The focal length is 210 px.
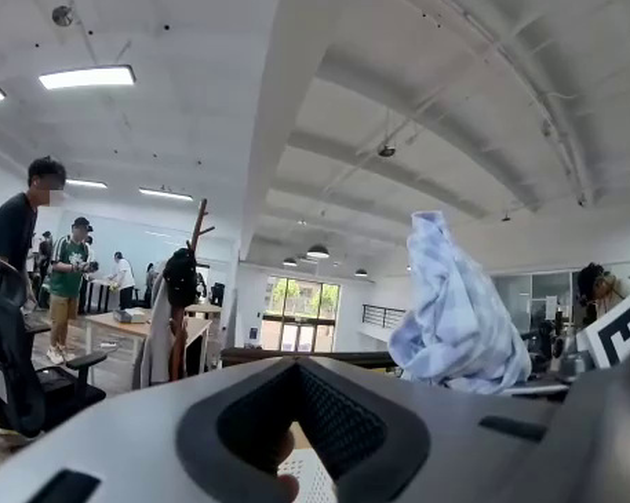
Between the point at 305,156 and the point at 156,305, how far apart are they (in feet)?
10.898

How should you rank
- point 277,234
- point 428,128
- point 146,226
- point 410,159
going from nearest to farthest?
point 428,128 → point 410,159 → point 146,226 → point 277,234

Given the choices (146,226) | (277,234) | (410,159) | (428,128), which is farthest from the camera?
(277,234)

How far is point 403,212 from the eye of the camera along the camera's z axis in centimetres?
531.4

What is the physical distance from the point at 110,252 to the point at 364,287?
24.913ft

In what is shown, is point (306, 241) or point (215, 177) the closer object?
point (215, 177)

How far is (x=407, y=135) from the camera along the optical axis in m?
2.609

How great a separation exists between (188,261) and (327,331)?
252.63 inches

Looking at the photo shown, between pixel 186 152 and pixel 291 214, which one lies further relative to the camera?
pixel 291 214

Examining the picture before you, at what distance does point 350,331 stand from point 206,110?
702.1 centimetres

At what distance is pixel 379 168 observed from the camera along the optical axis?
11.596ft

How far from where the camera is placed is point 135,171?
12.255ft

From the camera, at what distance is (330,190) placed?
4.526 m

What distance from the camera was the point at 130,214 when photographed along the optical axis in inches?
153.19

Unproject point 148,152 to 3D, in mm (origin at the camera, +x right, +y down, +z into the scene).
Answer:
(-3258, -2024, 3164)

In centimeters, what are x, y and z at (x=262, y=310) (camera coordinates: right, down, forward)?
(-159.7, 182.9, 608.3)

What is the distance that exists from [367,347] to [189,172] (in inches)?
297.64

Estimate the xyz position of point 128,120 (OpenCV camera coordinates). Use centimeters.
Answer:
(-293.1, -216.9, 227.0)

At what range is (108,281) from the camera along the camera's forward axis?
10.796ft

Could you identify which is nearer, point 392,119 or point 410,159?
point 392,119

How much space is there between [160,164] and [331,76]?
4011 mm

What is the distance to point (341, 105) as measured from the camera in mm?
2347

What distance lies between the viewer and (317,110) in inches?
97.87
